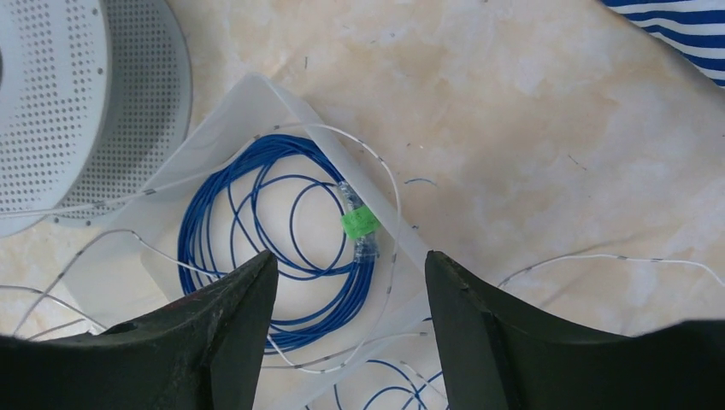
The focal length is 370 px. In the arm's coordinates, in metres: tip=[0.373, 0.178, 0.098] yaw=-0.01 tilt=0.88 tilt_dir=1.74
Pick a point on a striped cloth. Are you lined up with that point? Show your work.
Striped cloth: pixel (686, 21)
Spot straight below the gripper: (378, 241)
Offset right in the image ≈ 0.143 m
Offset up in the image ≈ 0.105 m
Image right, in the arm's axes = (cos(yaw), sin(yaw)) = (cos(-0.01), sin(-0.01)) = (1.000, -0.010)
Image up, in the arm's axes = (-sin(yaw), cos(yaw)) = (0.010, 1.000)
Move = offset right · image right + offset up · image up = 0.143 · (1.000, -0.010) + 0.105 · (0.010, 1.000) = (0.144, 0.104) m
New position = tip + move = (0.373, 0.178) + (0.144, 0.104) = (0.517, 0.282) m
Distance to move = √(0.144² + 0.104²) = 0.178 m
Lined up (within 0.02 m)? 0.178 ≥ 0.02, so no
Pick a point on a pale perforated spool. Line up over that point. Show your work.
Pale perforated spool: pixel (147, 123)
Spot straight below the gripper: (378, 241)
Offset right in the image ≈ -0.167 m
Offset up in the image ≈ 0.077 m
Image right, in the arm's axes = (cos(yaw), sin(yaw)) = (cos(-0.01), sin(-0.01)) = (1.000, -0.010)
Image up, in the arm's axes = (-sin(yaw), cos(yaw)) = (0.010, 1.000)
Move = offset right · image right + offset up · image up = -0.167 · (1.000, -0.010) + 0.077 · (0.010, 1.000) = (-0.166, 0.079) m
New position = tip + move = (0.373, 0.178) + (-0.166, 0.079) = (0.207, 0.257) m
Distance to move = √((-0.166)² + 0.079²) = 0.184 m
Lined up before moving (within 0.02 m)? 0.184 ≥ 0.02, so no
